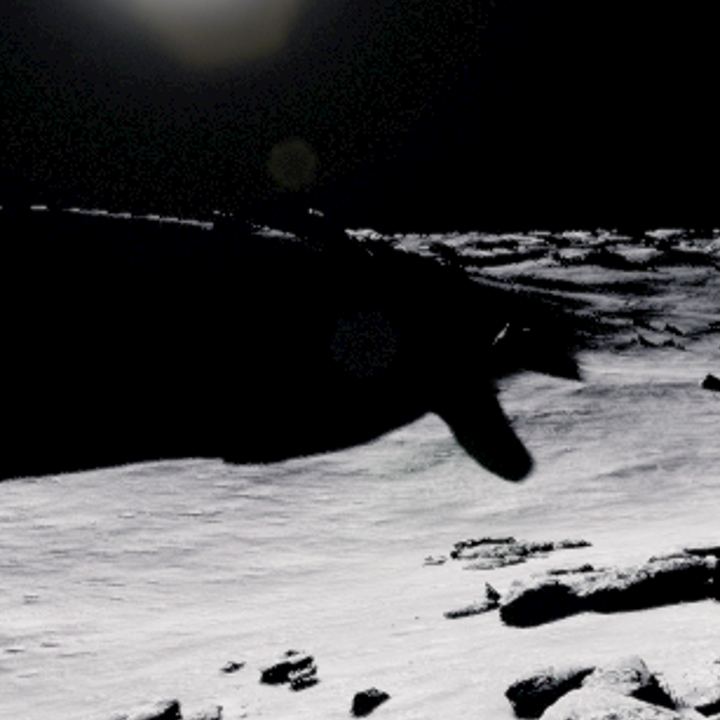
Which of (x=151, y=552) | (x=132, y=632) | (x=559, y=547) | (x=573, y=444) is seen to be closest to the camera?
(x=132, y=632)

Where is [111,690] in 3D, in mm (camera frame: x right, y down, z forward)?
(-5369, 6941, 17105)

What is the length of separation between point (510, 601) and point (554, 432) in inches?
1542

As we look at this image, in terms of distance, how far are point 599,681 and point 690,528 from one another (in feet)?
66.9

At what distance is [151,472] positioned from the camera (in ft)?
153

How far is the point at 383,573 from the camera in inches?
1079

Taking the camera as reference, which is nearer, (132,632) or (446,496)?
(132,632)

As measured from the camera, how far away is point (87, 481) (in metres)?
44.7

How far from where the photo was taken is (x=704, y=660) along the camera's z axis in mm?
10004

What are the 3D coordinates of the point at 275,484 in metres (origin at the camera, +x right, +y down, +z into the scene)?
(-4.92, 6.86, 44.15)

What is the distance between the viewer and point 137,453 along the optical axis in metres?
51.9

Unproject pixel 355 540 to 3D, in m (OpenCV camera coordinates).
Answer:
(-0.30, 7.36, 33.04)

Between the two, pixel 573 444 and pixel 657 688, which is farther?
pixel 573 444

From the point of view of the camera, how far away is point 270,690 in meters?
13.7

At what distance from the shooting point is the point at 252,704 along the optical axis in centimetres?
1317

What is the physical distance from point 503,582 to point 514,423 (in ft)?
114

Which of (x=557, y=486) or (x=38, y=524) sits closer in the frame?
(x=38, y=524)

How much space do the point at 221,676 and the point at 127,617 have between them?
944cm

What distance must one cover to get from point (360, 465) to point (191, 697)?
33873 millimetres

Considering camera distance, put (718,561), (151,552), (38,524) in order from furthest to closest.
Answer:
(38,524), (151,552), (718,561)

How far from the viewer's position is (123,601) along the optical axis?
2560cm

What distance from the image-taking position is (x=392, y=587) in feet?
79.5

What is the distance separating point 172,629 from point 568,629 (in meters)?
13.3
